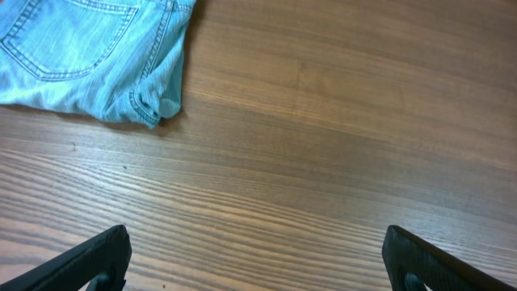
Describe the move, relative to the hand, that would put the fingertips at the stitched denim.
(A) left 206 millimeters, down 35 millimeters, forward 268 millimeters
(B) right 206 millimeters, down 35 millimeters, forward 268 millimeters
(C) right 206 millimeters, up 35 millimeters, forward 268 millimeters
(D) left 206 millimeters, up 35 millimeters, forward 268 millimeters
D
